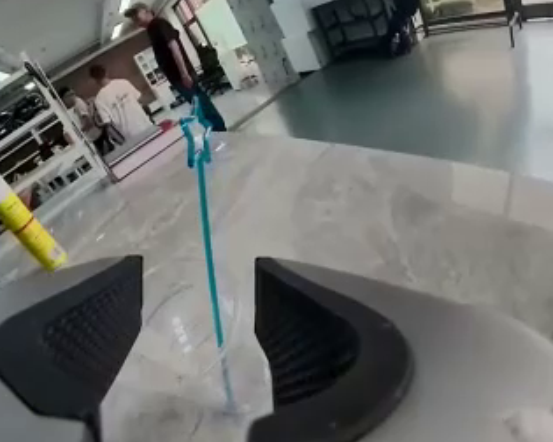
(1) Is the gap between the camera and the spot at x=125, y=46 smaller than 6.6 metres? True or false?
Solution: True
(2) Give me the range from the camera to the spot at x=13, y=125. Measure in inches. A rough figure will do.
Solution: About 58 inches.
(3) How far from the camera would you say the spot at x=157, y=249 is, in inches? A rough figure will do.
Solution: 16 inches or so.
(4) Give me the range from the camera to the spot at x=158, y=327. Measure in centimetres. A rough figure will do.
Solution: Maybe 30 centimetres.
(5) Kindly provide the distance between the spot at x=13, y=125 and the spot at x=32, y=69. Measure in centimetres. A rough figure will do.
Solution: About 58 centimetres apart.
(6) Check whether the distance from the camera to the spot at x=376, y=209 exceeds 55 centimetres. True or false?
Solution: False
